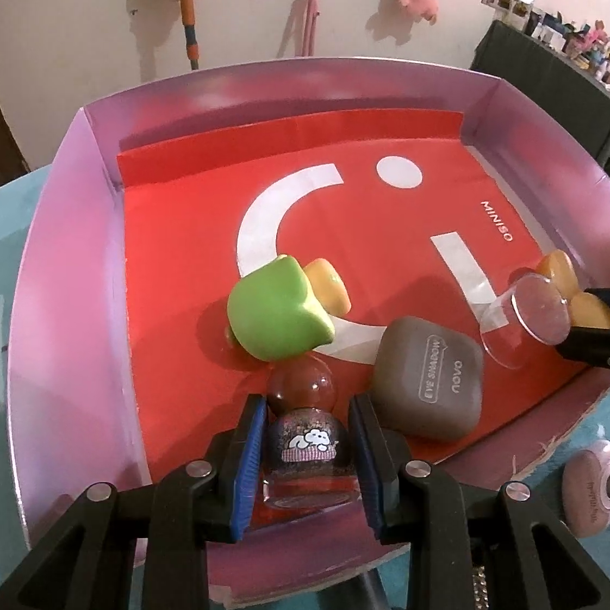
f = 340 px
Left or right: which way does the small glitter nail-polish bottle travel to reach the red liner in this shot? Left
where is the pink tray at <54, 277> relative to the green-and-yellow toy at <279, 309> in camera left/right, up/down, forward/back terms? 83 mm to the left, then 12 mm up, then 22 mm back
versus the red liner, is the pink tray at <54, 277> farther or closer in camera depth? Closer
If the robot picked up the small glitter nail-polish bottle, which way would it have to carry it in the image to reach the green-and-yellow toy, down or up? Up
Does sliding the small glitter nail-polish bottle across to the red liner bring it closer to the camera or take it farther from the camera? Farther
